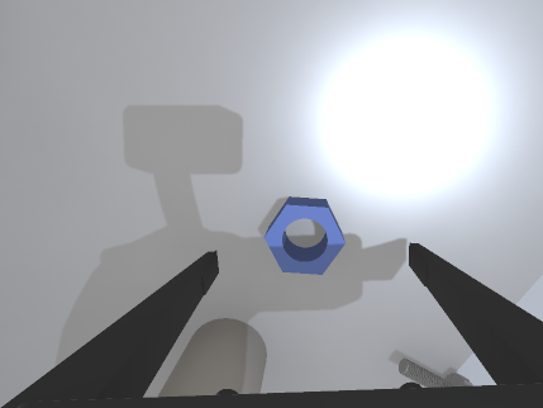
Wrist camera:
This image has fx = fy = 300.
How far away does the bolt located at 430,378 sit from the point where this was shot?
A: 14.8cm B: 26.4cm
A
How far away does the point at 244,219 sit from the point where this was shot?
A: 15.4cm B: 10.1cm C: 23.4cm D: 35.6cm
A
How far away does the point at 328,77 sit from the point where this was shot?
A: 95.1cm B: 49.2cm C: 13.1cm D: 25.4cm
C
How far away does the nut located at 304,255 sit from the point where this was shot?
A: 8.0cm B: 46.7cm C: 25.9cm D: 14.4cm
D
